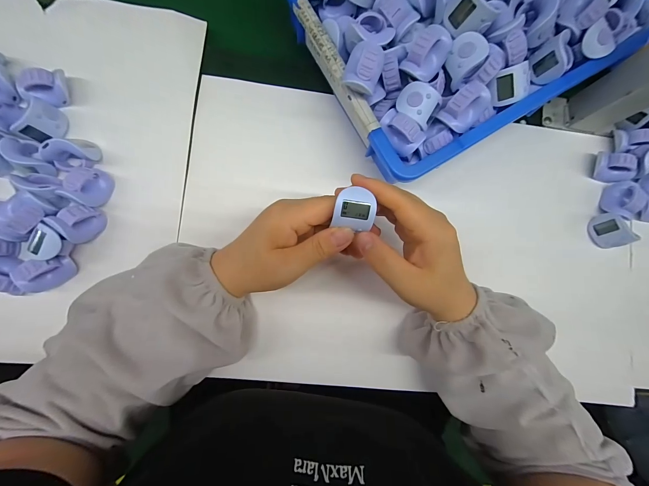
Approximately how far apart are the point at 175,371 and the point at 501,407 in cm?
27.1

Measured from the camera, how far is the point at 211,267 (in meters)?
0.227

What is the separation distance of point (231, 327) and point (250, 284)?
1.72 inches

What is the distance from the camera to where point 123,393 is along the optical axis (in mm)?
210

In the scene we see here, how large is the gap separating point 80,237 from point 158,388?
15.8cm

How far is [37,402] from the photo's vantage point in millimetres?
198

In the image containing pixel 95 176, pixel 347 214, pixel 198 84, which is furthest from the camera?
pixel 198 84

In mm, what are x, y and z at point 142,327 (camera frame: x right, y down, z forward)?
(-140, 65, 216)

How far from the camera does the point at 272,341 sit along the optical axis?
0.939 ft

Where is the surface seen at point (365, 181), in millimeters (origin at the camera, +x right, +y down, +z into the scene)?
(31, -47, 213)

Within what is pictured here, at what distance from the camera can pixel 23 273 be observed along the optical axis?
242mm

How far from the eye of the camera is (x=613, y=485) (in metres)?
0.223

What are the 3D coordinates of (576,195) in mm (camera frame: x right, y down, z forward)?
(311, -59, 347)

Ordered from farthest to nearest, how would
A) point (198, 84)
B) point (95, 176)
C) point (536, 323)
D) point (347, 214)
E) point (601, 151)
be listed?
point (601, 151), point (198, 84), point (95, 176), point (536, 323), point (347, 214)

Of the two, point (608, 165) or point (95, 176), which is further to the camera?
point (608, 165)

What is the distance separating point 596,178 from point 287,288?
1.234 feet

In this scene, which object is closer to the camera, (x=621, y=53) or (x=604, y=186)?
(x=621, y=53)

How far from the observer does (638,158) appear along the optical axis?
312 mm

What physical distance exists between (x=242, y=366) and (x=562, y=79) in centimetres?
40.5

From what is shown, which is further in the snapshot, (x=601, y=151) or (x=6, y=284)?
(x=601, y=151)

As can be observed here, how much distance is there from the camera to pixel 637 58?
0.276m

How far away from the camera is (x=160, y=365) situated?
0.709ft

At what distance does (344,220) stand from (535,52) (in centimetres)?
26.2
